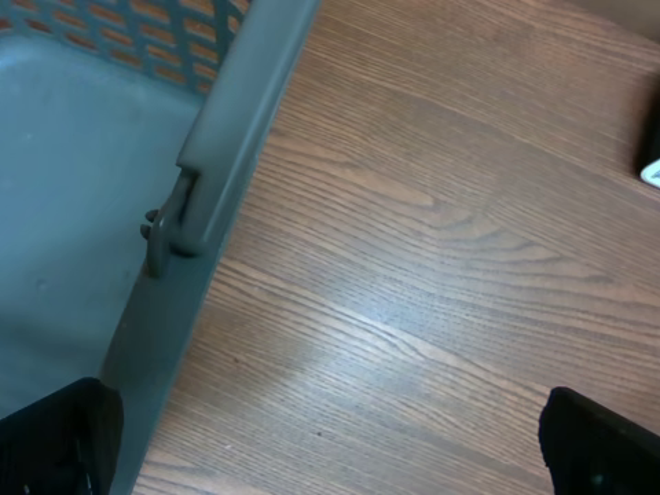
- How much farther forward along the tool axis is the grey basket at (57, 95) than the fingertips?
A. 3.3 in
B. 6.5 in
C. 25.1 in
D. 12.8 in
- D
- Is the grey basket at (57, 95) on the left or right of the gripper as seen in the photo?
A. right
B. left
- B
